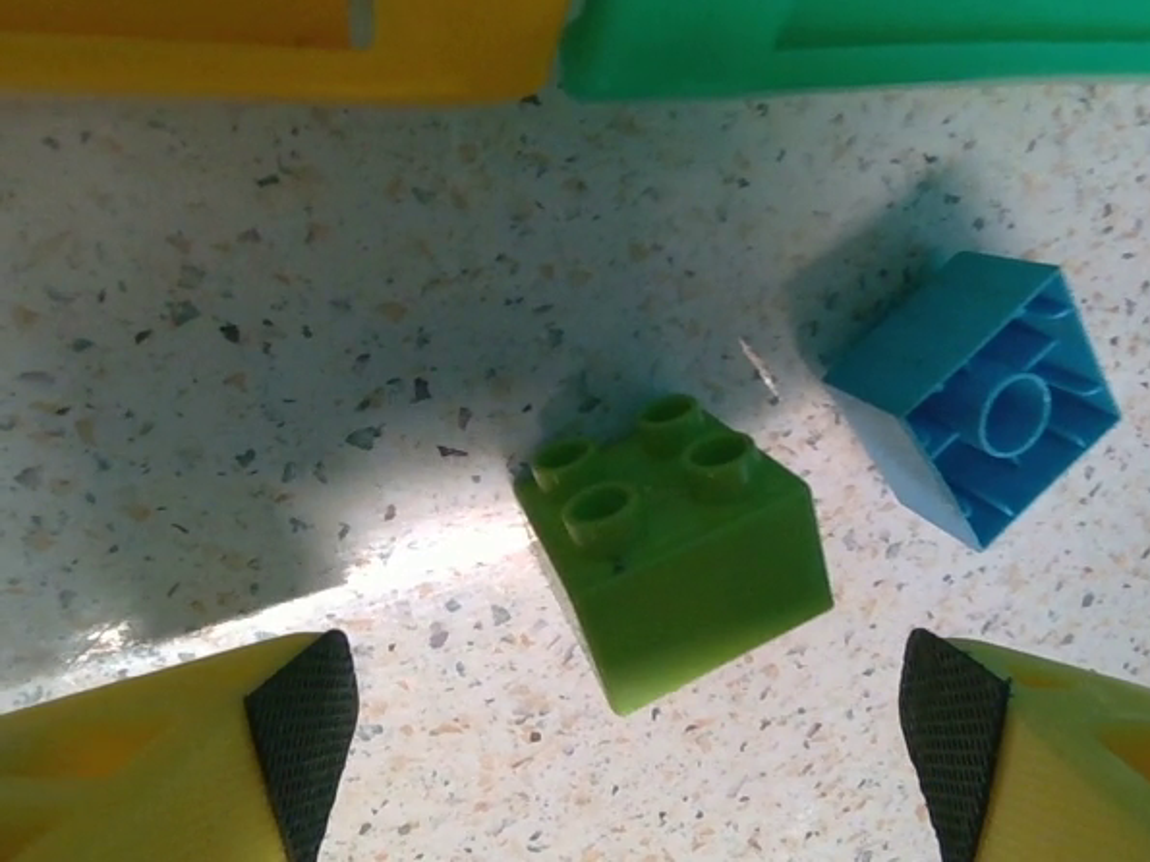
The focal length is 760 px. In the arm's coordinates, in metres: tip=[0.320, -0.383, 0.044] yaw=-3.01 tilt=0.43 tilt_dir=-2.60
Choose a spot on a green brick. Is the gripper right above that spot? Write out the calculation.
Green brick: pixel (665, 544)
Where the gripper would land: (628, 673)
Gap right in the picture ≈ 0.004 m
Gap up in the picture ≈ 0.019 m
Picture right, in the arm's axes = (cos(yaw), sin(yaw)) = (cos(-3.01), sin(-3.01)) = (-0.991, -0.131)
Picture up, in the arm's axes = (-sin(yaw), cos(yaw)) = (0.131, -0.991)
Move = gap right × picture right + gap up × picture up = 0.004 × (-0.991, -0.131) + 0.019 × (0.131, -0.991) = (-0.001, -0.019) m
Goal = tip + move = (0.320, -0.383) + (-0.001, -0.019) = (0.319, -0.402) m
Length of the move = √((-0.001)² + (-0.019)²) = 0.019 m
Lined up (within 0.02 m)? 0.019 < 0.02, so yes
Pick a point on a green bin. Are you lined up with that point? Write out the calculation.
Green bin: pixel (870, 20)
Where the gripper would land: (628, 673)
Gap right in the picture ≈ 0.020 m
Gap up in the picture ≈ 0.073 m
Picture right, in the arm's axes = (cos(yaw), sin(yaw)) = (cos(-3.01), sin(-3.01)) = (-0.991, -0.131)
Picture up, in the arm's axes = (-sin(yaw), cos(yaw)) = (0.131, -0.991)
Move = gap right × picture right + gap up × picture up = 0.020 × (-0.991, -0.131) + 0.073 × (0.131, -0.991) = (-0.010, -0.075) m
Goal = tip + move = (0.320, -0.383) + (-0.010, -0.075) = (0.310, -0.458) m
Length of the move = √((-0.010)² + (-0.075)²) = 0.076 m
Lined up (within 0.02 m)? 0.076 ≥ 0.02, so no
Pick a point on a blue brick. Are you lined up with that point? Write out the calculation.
Blue brick: pixel (977, 401)
Where the gripper would land: (628, 673)
Gap right in the picture ≈ 0.057 m
Gap up in the picture ≈ 0.027 m
Picture right, in the arm's axes = (cos(yaw), sin(yaw)) = (cos(-3.01), sin(-3.01)) = (-0.991, -0.131)
Picture up, in the arm's axes = (-sin(yaw), cos(yaw)) = (0.131, -0.991)
Move = gap right × picture right + gap up × picture up = 0.057 × (-0.991, -0.131) + 0.027 × (0.131, -0.991) = (-0.053, -0.034) m
Goal = tip + move = (0.320, -0.383) + (-0.053, -0.034) = (0.267, -0.417) m
Length of the move = √((-0.053)² + (-0.034)²) = 0.063 m
Lined up (within 0.02 m)? 0.063 ≥ 0.02, so no
